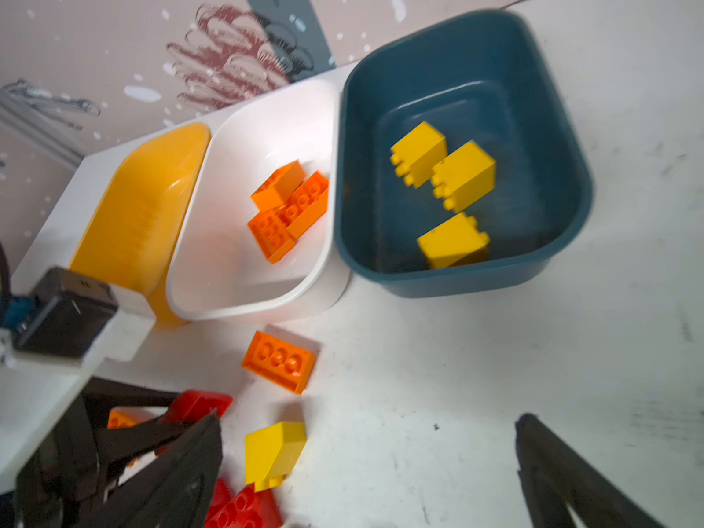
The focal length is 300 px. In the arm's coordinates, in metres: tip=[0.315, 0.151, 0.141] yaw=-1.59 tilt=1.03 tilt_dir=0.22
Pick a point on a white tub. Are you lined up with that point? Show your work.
White tub: at (225, 281)
Going straight down, the gripper lands at: (437, 434)
Gap right in the picture ≈ -0.206 m
Gap up in the picture ≈ 0.135 m
Picture right, in the arm's axes = (cos(yaw), sin(yaw)) = (cos(-1.59), sin(-1.59)) = (-0.019, -1.000)
Picture up, in the arm's axes = (-sin(yaw), cos(yaw)) = (1.000, -0.019)
Move = gap right × picture right + gap up × picture up = -0.206 × (-0.019, -1.000) + 0.135 × (1.000, -0.019) = (0.139, 0.203) m
New position = tip + move = (0.315, 0.151) + (0.139, 0.203) = (0.454, 0.354) m
Length of the move = √(0.139² + 0.203²) = 0.246 m
Lined up (within 0.02 m)? 0.246 ≥ 0.02, so no
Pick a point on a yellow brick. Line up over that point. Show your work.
Yellow brick: at (465, 173)
Going straight down, the gripper lands at: (437, 434)
Gap right in the picture ≈ 0.050 m
Gap up in the picture ≈ 0.172 m
Picture right, in the arm's axes = (cos(yaw), sin(yaw)) = (cos(-1.59), sin(-1.59)) = (-0.019, -1.000)
Picture up, in the arm's axes = (-sin(yaw), cos(yaw)) = (1.000, -0.019)
Move = gap right × picture right + gap up × picture up = 0.050 × (-0.019, -1.000) + 0.172 × (1.000, -0.019) = (0.171, -0.053) m
New position = tip + move = (0.315, 0.151) + (0.171, -0.053) = (0.486, 0.098) m
Length of the move = √(0.171² + (-0.053)²) = 0.179 m
Lined up already (within 0.02 m)? 0.179 ≥ 0.02, so no
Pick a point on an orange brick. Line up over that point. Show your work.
Orange brick: at (280, 361)
Going straight down, the gripper lands at: (437, 434)
Gap right in the picture ≈ -0.127 m
Gap up in the picture ≈ 0.053 m
Picture right, in the arm's axes = (cos(yaw), sin(yaw)) = (cos(-1.59), sin(-1.59)) = (-0.019, -1.000)
Picture up, in the arm's axes = (-sin(yaw), cos(yaw)) = (1.000, -0.019)
Move = gap right × picture right + gap up × picture up = -0.127 × (-0.019, -1.000) + 0.053 × (1.000, -0.019) = (0.055, 0.126) m
New position = tip + move = (0.315, 0.151) + (0.055, 0.126) = (0.370, 0.277) m
Length of the move = √(0.055² + 0.126²) = 0.137 m
Lined up already (within 0.02 m)? 0.137 ≥ 0.02, so no
